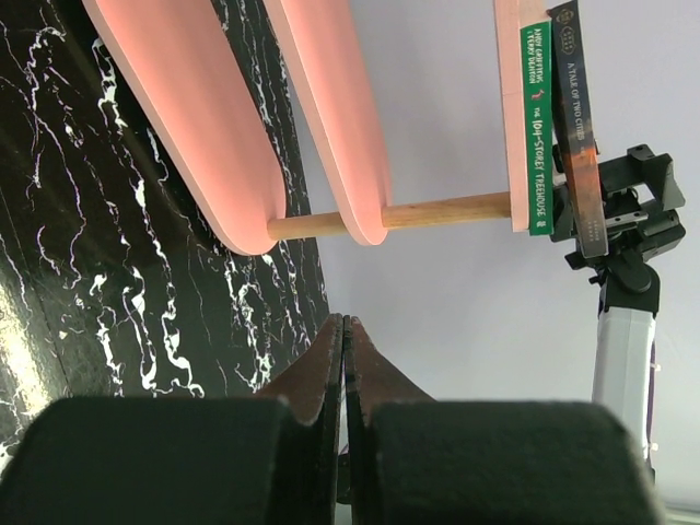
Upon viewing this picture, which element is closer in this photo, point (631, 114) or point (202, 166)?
point (202, 166)

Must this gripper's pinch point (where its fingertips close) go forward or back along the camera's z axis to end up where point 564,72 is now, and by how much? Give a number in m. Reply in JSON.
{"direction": "forward", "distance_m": 0.173}

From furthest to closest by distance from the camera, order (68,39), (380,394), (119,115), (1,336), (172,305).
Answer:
1. (172,305)
2. (119,115)
3. (68,39)
4. (1,336)
5. (380,394)

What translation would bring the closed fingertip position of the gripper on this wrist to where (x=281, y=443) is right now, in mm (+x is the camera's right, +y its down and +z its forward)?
(-3, -6, -117)

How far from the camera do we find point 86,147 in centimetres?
37.5

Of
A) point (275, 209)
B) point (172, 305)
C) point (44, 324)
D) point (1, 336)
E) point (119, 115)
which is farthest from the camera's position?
point (275, 209)

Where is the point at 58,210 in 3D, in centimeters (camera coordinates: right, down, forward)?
(-24.1, -4.6, 34.7)

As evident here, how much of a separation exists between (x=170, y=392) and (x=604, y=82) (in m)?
0.707

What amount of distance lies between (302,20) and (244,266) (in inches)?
12.89

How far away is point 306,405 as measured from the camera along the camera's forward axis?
7.3cm

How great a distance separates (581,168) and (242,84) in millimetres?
421

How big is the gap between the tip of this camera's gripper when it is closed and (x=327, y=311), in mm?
689

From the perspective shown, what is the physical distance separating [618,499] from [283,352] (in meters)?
0.660

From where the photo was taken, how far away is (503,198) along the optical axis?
477 mm

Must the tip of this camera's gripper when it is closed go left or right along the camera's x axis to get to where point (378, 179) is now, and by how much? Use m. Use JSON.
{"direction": "right", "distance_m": 0.036}

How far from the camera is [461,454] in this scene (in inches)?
1.24

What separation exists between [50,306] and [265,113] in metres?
0.435

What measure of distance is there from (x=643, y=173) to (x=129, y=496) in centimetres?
59.3

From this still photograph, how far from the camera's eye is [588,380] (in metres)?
0.748

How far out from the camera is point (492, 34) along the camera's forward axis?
641mm

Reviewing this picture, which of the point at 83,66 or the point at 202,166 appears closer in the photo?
the point at 83,66

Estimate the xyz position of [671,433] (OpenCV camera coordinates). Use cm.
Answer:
(54.8, 28.7, 72.4)

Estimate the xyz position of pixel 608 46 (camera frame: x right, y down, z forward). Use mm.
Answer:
(366, -314, 601)

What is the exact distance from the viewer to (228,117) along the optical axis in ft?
1.717

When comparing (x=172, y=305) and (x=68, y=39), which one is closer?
(x=68, y=39)

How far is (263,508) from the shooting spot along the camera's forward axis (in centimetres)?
2.9

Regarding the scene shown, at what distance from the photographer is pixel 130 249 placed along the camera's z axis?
1.348ft
